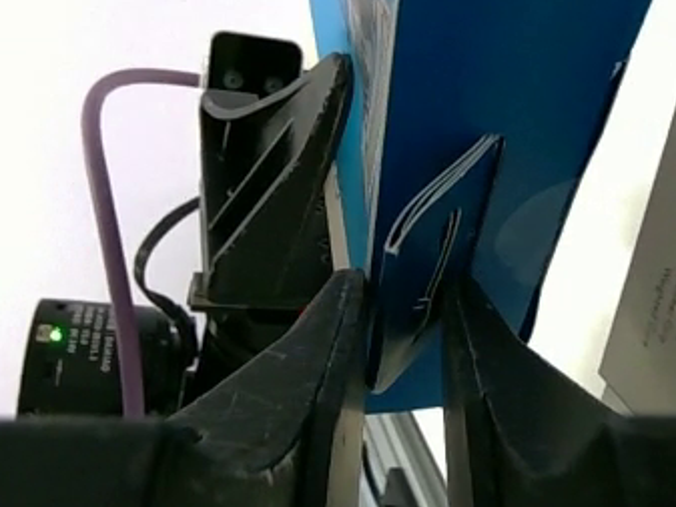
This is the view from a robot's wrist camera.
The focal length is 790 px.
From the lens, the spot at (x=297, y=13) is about 73.1cm away.
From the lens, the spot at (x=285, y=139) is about 24.1cm away.
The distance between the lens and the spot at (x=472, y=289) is 12.8cm.
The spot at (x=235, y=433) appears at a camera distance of 7.8cm.
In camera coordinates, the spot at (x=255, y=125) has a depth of 27.5cm.
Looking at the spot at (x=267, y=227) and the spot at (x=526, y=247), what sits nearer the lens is the spot at (x=526, y=247).
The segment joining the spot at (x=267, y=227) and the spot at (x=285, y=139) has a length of 2.7cm.
